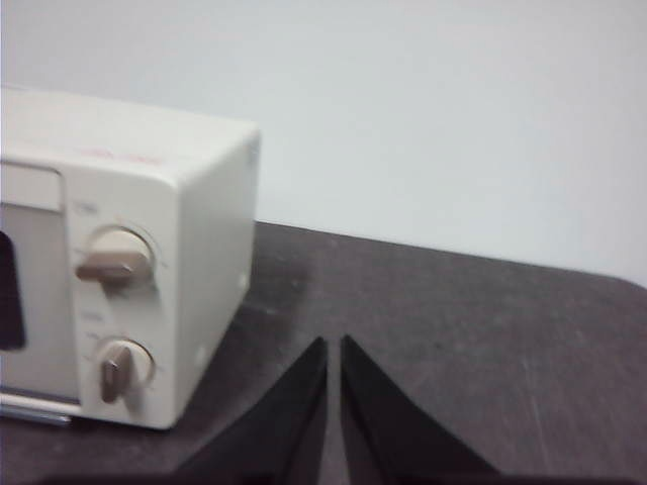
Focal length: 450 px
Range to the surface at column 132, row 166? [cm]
24.9 centimetres
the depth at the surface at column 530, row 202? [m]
0.722 metres
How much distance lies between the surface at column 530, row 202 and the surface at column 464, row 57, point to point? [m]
0.247 metres
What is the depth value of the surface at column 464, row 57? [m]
0.650 metres
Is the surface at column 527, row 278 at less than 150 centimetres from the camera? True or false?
true
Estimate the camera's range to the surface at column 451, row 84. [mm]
664 millimetres
